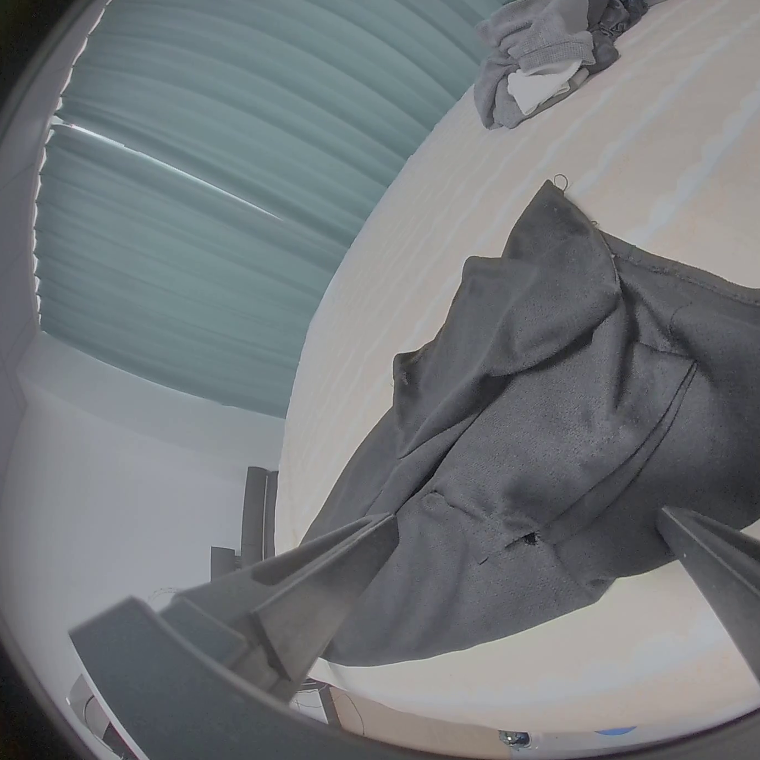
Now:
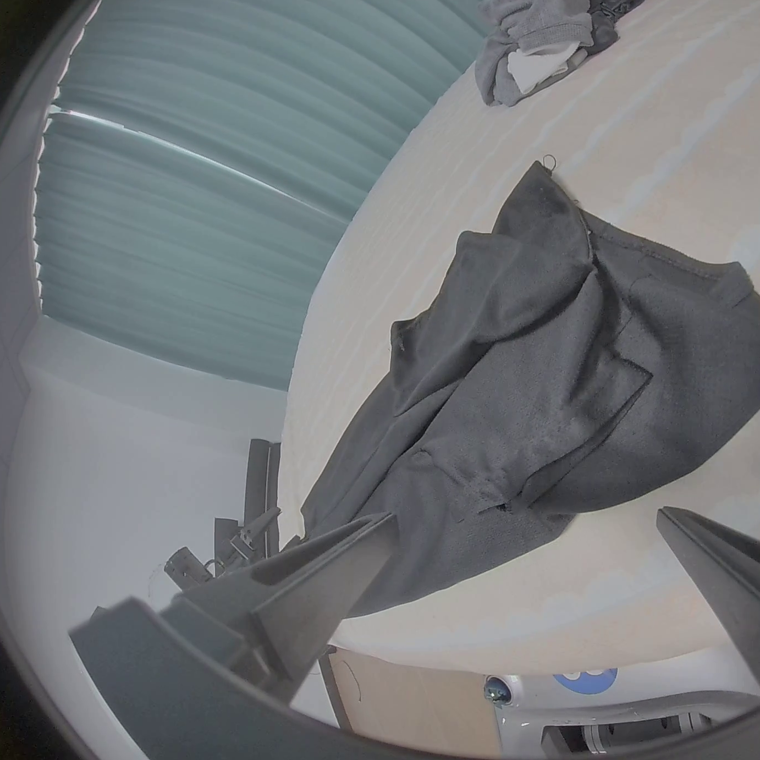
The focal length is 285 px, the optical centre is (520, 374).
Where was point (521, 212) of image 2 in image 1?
[533, 235]
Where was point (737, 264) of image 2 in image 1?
out of view
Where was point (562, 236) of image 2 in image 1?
[582, 259]
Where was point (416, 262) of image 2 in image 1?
[417, 289]
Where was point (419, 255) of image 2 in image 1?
[421, 282]
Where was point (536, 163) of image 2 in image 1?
[547, 183]
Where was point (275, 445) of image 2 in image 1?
[273, 474]
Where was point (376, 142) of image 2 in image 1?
[372, 169]
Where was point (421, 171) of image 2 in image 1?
[420, 196]
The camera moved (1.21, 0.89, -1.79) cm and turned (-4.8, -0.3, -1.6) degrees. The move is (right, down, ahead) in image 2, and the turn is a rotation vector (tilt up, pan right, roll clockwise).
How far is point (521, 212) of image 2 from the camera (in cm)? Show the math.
Same point in image 1: (533, 235)
Lens distortion: too large to triangulate
Depth ~ 18.7 cm
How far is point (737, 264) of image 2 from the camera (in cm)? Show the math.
Same point in image 1: out of view, so can't triangulate
Depth ~ 9.8 cm
